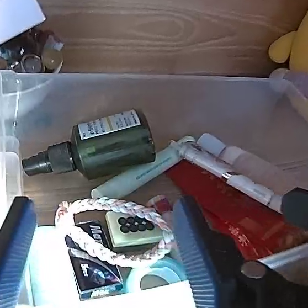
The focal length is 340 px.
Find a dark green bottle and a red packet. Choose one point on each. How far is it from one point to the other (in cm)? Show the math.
Dark green bottle: at (111, 142), depth ≈ 22.9 cm
Red packet: at (244, 220), depth ≈ 21.8 cm
Difference across the image ≈ 10.9 cm
Depth difference = 22.9 - 21.8 = 1.1 cm
Total distance = sqrt(difference across the image^2 + depth difference^2) = sqrt(10.9^2 + 1.1^2) = 11.0 cm
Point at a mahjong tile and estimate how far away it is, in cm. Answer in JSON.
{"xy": [134, 229], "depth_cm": 20.5}
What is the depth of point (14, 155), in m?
0.238
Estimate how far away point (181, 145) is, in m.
0.265
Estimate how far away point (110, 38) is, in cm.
35.3
